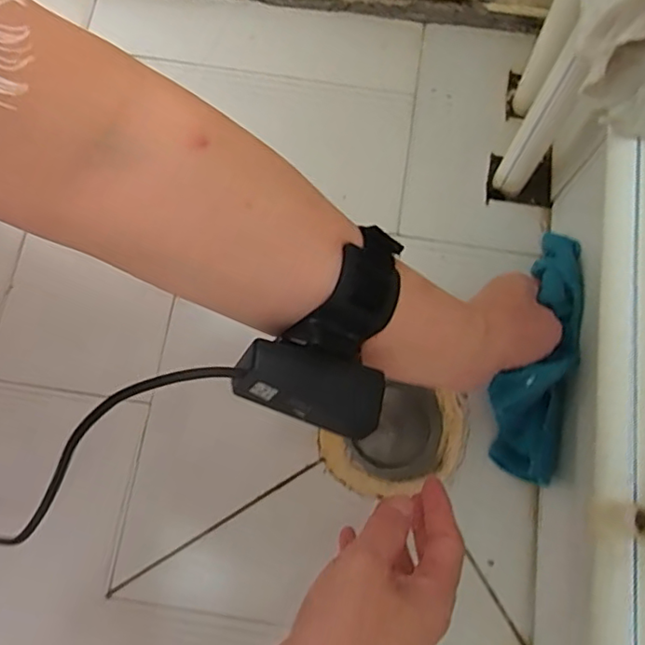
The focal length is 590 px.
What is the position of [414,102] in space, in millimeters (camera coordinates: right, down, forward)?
(79, -190, 509)

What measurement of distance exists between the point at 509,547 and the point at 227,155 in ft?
1.103

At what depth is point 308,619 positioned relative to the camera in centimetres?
24.5

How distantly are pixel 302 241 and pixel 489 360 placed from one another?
14.1 centimetres

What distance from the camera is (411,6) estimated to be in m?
0.515

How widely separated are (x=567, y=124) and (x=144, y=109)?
35.0 centimetres

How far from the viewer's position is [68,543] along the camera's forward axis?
1.362 ft

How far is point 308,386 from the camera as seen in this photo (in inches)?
10.60

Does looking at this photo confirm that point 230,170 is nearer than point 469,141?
Yes

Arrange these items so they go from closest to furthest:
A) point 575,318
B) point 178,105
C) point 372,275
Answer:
1. point 178,105
2. point 372,275
3. point 575,318

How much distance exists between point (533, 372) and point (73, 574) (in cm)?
33.6

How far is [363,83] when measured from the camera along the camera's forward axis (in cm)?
51.4

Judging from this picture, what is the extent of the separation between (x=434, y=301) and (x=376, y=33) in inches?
12.97

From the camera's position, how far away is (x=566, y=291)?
15.26 inches

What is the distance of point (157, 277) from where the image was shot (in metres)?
0.265

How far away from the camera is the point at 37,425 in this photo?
438 millimetres

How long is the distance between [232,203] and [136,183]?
3.7 centimetres

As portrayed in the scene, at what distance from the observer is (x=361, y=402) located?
277 mm

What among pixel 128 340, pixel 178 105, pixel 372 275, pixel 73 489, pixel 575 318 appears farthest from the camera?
pixel 128 340

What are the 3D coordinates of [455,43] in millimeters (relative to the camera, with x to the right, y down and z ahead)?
(118, -248, 523)

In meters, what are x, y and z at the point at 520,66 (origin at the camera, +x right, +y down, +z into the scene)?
(0.173, -0.223, 0.515)

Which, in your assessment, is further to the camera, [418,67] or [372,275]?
[418,67]

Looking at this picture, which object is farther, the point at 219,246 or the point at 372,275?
the point at 372,275
